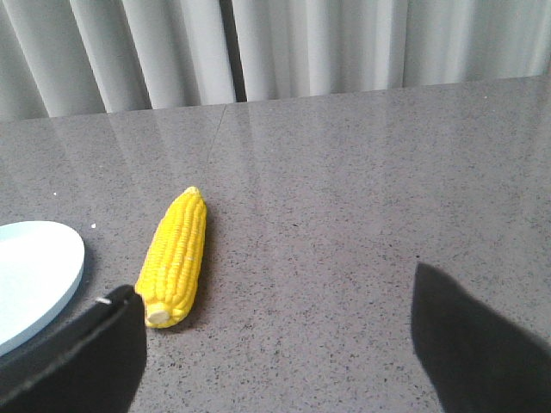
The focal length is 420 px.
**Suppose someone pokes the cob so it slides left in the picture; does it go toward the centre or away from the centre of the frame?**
away from the centre

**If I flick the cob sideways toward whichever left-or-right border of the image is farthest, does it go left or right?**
right

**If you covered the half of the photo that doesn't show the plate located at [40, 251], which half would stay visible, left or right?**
left

